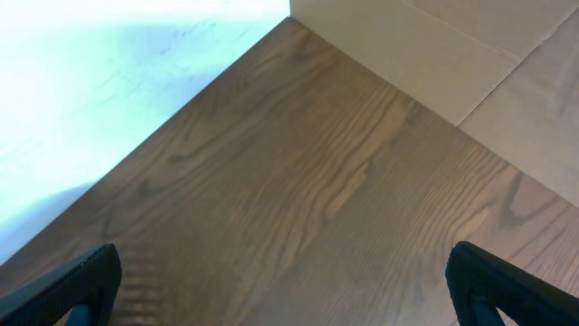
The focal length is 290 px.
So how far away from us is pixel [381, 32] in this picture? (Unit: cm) 48.3
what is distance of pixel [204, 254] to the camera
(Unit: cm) 47.5
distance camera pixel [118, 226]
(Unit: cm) 50.2
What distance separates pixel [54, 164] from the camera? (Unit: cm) 44.3
